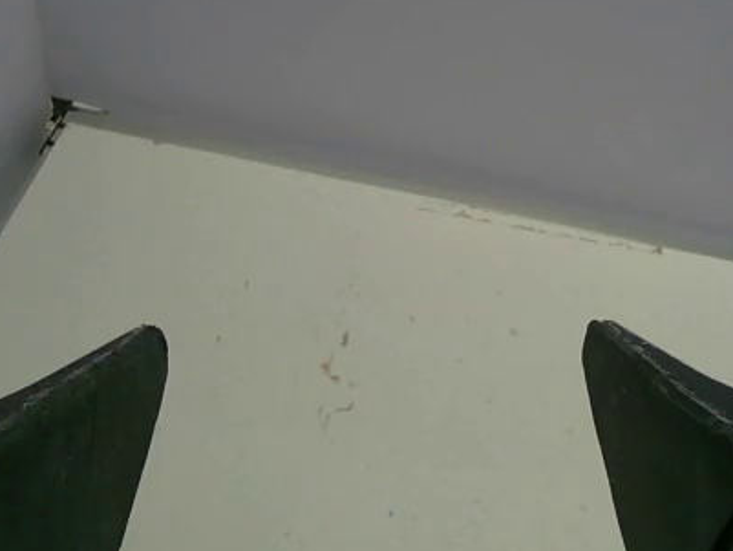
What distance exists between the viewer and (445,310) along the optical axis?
675 millimetres

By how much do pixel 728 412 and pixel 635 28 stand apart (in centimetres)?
63.7

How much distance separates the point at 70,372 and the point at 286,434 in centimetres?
46.0

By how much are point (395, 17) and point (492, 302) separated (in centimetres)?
28.9

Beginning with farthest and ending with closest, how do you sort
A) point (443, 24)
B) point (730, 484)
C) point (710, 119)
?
point (710, 119) > point (443, 24) > point (730, 484)

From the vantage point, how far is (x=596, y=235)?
78.7 centimetres

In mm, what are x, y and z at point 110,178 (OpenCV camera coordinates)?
(-246, -94, 698)

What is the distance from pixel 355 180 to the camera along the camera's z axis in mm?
781

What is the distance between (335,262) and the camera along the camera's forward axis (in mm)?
686

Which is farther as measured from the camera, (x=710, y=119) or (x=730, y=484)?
(x=710, y=119)

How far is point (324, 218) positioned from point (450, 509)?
30.6 cm

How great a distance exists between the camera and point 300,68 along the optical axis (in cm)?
71.2

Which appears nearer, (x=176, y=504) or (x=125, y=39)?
(x=176, y=504)

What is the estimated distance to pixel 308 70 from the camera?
0.713 metres

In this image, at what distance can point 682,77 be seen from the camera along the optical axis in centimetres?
67.4

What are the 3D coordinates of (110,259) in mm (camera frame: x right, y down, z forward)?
(-223, -15, 639)

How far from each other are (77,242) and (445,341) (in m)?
0.338

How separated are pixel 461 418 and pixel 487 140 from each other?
30.8 cm

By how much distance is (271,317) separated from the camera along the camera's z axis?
24.94 inches

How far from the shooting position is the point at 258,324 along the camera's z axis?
0.625 m

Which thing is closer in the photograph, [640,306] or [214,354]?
[214,354]

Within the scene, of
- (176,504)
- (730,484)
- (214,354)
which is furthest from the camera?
(214,354)

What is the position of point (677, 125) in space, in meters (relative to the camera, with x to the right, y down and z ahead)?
(0.326, -0.157, 0.716)
